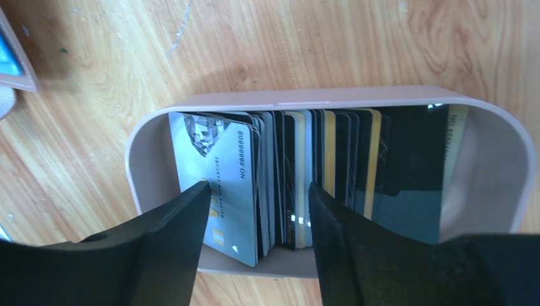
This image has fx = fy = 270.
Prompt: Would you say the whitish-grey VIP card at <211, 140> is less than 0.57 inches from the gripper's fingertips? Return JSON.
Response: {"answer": false}

